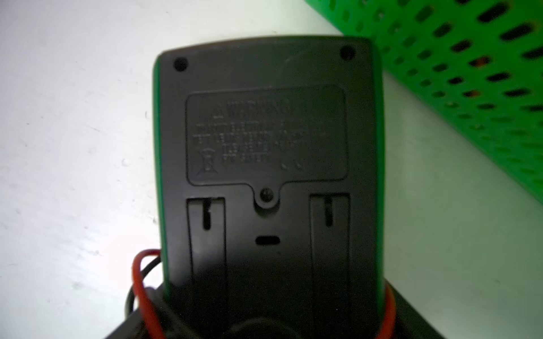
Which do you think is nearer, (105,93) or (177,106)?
(177,106)

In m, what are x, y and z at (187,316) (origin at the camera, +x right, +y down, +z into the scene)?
(-0.028, 0.045, 0.062)

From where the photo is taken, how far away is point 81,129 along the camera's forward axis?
0.095m

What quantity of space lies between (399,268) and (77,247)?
0.164m

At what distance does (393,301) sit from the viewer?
2.51 inches

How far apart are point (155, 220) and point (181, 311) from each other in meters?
0.049

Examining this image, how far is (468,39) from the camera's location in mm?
61

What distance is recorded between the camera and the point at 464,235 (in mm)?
101

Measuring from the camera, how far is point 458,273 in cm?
10.1

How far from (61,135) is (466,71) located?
178 millimetres

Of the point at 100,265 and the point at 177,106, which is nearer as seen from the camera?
the point at 177,106

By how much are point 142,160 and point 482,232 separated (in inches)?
7.12

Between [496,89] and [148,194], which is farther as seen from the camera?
[148,194]

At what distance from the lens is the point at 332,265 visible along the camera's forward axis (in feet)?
0.203

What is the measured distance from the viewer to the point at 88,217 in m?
0.095

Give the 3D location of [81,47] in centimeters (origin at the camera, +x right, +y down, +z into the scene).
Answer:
(-9.6, -5.6, 9.5)

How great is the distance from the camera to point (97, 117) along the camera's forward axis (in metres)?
0.095
